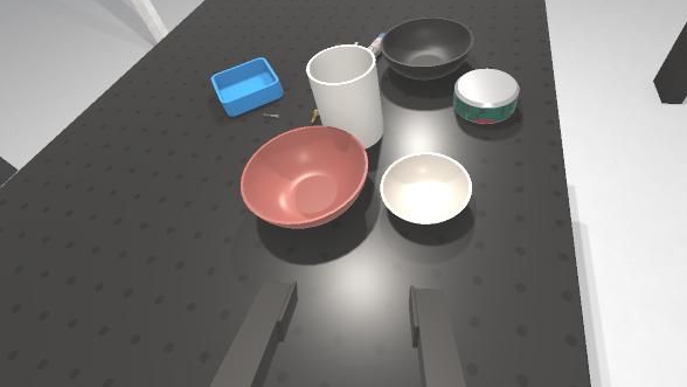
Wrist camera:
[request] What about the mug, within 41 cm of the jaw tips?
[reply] yes
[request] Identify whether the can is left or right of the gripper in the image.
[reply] right
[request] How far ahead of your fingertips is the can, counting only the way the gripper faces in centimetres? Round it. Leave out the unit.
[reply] 36
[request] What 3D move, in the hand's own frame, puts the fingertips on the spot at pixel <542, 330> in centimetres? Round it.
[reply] right by 15; down by 14; forward by 13
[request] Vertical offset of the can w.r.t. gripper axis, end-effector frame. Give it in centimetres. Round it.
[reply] up by 4
